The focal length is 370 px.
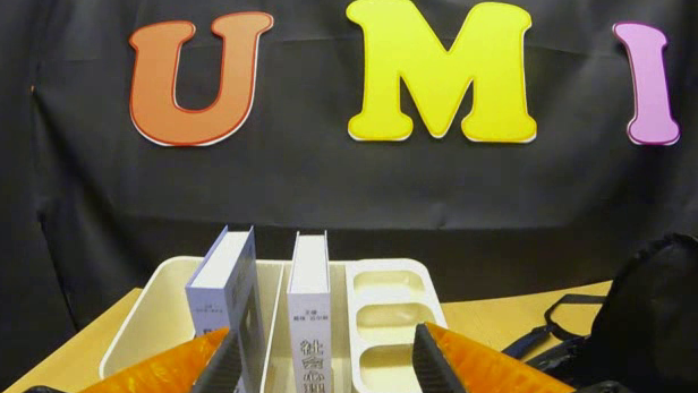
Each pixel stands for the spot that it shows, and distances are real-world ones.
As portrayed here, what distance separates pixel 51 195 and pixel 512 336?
0.980 metres

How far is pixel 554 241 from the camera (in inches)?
23.93

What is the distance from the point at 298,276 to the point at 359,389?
12.8cm

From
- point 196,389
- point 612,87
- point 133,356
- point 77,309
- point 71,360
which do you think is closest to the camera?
point 196,389

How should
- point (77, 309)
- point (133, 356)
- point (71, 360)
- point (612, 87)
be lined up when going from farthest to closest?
point (77, 309), point (612, 87), point (71, 360), point (133, 356)

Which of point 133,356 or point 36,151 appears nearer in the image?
point 133,356

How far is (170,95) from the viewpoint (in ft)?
1.947

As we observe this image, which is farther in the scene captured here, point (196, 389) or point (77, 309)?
point (77, 309)

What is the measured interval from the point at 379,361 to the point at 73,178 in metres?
0.730

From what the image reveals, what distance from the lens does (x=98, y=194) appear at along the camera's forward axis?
61.3 cm

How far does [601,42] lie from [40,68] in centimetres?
119.9

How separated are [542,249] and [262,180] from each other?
549 millimetres

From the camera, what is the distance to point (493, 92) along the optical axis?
58.4cm

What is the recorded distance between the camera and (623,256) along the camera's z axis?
0.612 meters

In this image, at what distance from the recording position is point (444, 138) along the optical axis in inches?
24.03

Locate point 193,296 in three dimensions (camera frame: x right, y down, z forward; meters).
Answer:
(-0.120, 0.090, 0.251)

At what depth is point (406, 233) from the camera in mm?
617

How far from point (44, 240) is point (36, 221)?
0.055 m

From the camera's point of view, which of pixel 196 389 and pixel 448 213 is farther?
pixel 448 213

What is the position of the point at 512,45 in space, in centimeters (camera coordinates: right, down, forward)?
(30.9, -31.3, 56.2)

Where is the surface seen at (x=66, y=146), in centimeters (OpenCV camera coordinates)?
(-60.5, -11.4, 58.6)

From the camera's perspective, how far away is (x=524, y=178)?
0.591 metres

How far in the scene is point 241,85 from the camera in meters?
0.599
